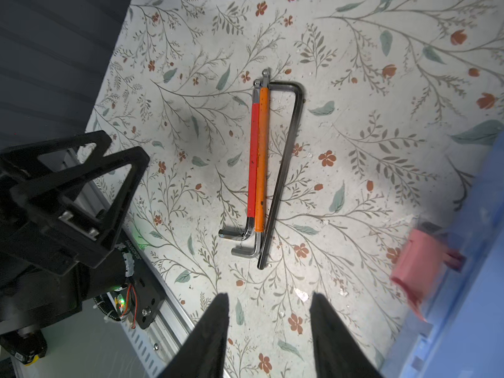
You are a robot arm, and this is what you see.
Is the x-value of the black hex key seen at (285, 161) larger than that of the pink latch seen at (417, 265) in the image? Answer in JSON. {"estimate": "no"}
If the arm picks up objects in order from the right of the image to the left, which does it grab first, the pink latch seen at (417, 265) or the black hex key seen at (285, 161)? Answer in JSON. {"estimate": "the pink latch"}
